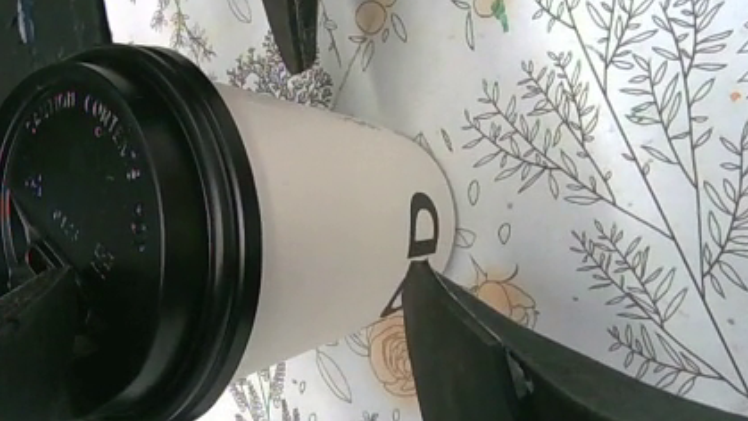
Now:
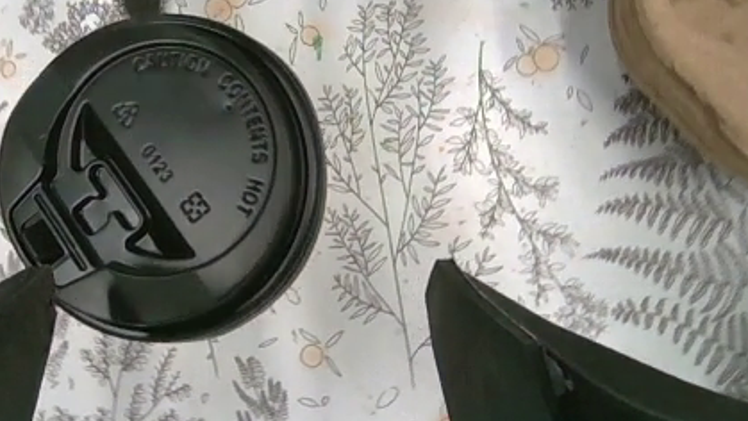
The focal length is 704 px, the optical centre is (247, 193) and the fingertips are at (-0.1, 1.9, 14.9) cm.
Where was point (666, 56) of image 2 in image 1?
out of view
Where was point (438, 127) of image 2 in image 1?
[718, 64]
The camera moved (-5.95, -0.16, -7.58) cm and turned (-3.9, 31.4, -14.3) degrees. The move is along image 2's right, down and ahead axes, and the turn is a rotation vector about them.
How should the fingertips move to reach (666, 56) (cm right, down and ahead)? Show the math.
Same point in image 1: out of view, so can't triangulate
Estimated depth ≈ 20.3 cm
Right of the camera ≈ 12.3 cm
Down from the camera ≈ -4.0 cm
Offset = (right, down, depth) - fingertips = (12.3, -4.0, 20.3) - (-0.1, 1.9, 14.9) = (12.4, -5.9, 5.4) cm
Would the fingertips close on that exact spot? no
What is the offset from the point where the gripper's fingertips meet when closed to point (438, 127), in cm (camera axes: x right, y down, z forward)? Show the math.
Same point in image 1: (718, 64)
Lens distortion: small
Corrected for the turn = (718, 64) rotated by (3.9, -31.4, 14.3) degrees = (300, 98)
Shift in x = 300 - 438 = -138 px
Pixels from centre = 300 - 247 = 53 px
Depth = (focal length × move right - pixels from centre × move ahead) / shift = (704 × (-5.95) - 53 × (-7.58)) / (-138) = (-4188.8 - (-401.74)) / (-138) = -3787.06 / (-138) = 27.4 cm
Right of the camera = (x - centre x) × depth / focal length = (438 - 247) × 27.4 / 704 = 7.4 cm
Down from the camera = (y - centre y) × depth / focal length = (127 - 193) × 27.4 / 704 = -2.6 cm
Offset = (right, down, depth) - fingertips = (7.4, -2.6, 27.4) - (-0.1, 1.9, 14.9) = (7.5, -4.5, 12.5) cm
Would the fingertips close on that exact spot? no
